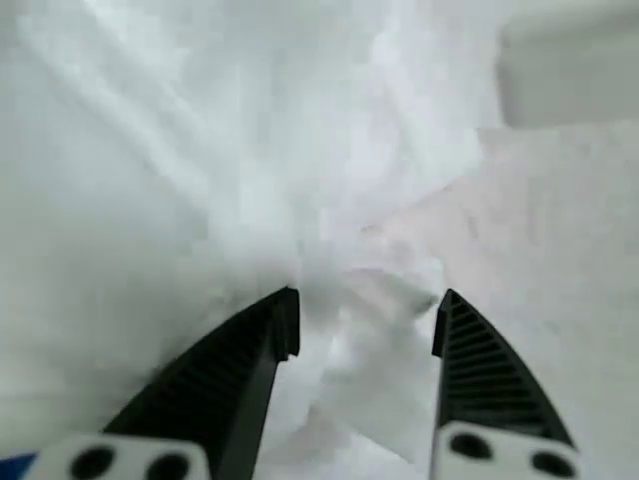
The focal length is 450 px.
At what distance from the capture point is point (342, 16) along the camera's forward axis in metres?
0.132

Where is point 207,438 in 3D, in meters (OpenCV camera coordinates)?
(-0.020, 0.036, 0.082)

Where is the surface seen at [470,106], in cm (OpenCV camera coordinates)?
(4.7, -4.2, 14.2)

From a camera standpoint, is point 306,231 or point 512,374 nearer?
point 512,374

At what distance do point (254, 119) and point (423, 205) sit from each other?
0.063m

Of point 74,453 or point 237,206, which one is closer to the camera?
point 74,453

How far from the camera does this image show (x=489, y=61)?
0.137 metres

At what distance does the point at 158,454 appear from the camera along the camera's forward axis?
0.240 feet

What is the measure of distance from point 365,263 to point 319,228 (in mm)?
21

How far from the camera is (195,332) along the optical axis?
6.60 inches

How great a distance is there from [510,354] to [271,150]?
0.093 metres

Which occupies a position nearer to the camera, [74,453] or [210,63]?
[74,453]

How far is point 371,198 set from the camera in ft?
0.502

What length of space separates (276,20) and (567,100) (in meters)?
0.092

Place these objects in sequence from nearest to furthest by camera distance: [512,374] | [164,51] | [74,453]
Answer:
[74,453], [512,374], [164,51]

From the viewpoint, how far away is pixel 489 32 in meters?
0.134

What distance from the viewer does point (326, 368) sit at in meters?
0.181

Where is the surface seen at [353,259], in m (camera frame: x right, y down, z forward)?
(0.012, 0.006, 0.160)

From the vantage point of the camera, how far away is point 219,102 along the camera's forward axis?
14.3 cm

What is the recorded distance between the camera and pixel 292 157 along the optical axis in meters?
0.149

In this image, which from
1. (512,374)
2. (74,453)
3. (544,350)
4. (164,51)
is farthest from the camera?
(544,350)

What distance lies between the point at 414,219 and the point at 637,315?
9.0cm

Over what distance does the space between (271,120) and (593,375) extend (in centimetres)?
15.5
